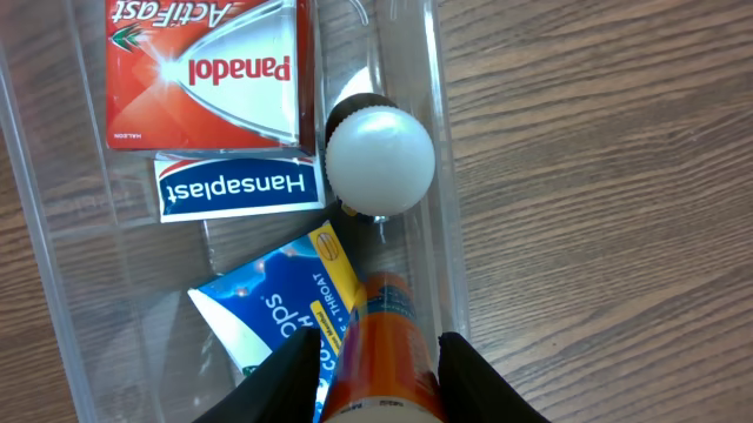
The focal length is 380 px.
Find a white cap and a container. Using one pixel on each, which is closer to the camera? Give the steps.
White cap: pixel (380, 147), depth: about 9.9 cm
Container: pixel (150, 371), depth: about 23.1 cm
Compare the depths: 9.9 < 23.1
Closer: white cap
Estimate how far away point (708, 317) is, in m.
0.232
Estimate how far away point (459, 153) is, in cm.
21.6
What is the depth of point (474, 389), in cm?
6.5
